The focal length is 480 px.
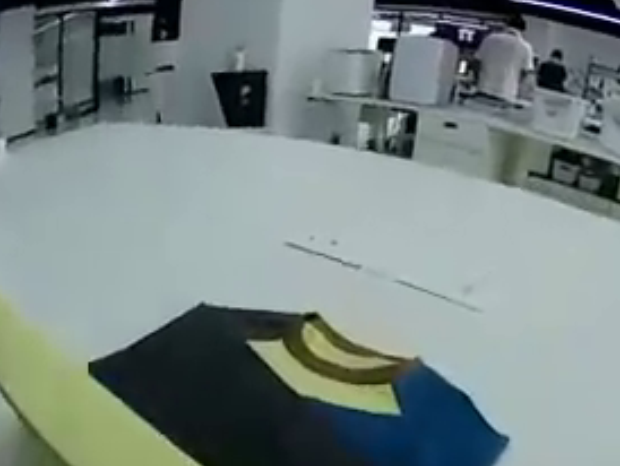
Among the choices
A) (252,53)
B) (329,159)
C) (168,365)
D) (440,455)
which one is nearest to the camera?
(440,455)

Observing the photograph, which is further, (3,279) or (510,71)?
(510,71)

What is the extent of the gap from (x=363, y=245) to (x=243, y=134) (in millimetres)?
872

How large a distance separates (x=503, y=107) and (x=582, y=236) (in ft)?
7.670

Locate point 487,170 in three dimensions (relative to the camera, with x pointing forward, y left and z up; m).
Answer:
(2.431, -0.928, 0.365)

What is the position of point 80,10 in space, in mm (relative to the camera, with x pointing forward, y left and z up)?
(5286, 3079, 3095)

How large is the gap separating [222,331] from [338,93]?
2.655 meters

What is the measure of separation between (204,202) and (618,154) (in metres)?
2.083

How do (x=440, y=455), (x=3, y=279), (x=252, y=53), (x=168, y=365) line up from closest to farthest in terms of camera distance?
(x=440, y=455)
(x=168, y=365)
(x=3, y=279)
(x=252, y=53)

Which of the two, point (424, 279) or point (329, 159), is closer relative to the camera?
point (424, 279)

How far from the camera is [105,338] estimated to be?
0.450 metres

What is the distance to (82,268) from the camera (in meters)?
0.604

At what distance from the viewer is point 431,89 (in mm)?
2540

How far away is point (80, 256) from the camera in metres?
0.638

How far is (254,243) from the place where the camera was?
66.0 cm

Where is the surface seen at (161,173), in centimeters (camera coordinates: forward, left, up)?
(103.7, 33.3, 14.7)

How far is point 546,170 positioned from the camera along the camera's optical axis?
424.4cm

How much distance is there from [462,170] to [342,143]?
1167mm

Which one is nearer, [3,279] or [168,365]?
[168,365]

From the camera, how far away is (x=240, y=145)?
1.273 m

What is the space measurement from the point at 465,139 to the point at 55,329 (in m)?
2.313

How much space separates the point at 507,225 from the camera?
2.546 feet

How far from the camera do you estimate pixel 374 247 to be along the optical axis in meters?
0.654
